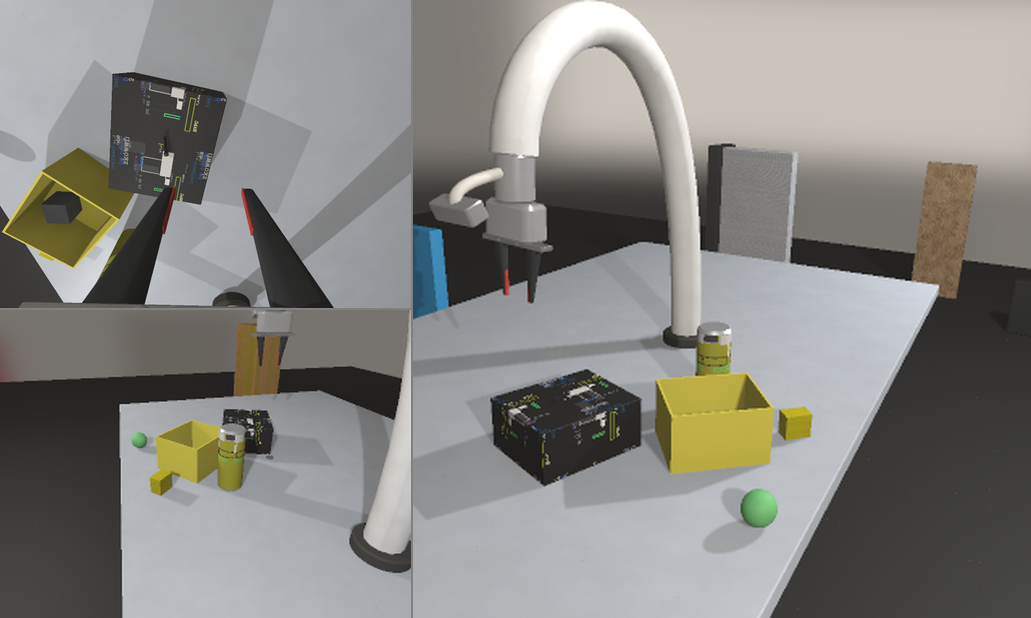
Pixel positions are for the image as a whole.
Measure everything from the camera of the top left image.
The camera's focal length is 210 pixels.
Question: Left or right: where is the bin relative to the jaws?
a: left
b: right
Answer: a

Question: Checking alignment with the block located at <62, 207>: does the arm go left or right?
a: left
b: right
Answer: a

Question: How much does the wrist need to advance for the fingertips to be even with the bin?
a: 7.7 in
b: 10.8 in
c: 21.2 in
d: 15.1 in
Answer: a

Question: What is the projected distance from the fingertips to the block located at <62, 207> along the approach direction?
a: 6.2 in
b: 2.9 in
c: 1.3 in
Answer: a

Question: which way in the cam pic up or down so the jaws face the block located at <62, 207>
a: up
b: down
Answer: b

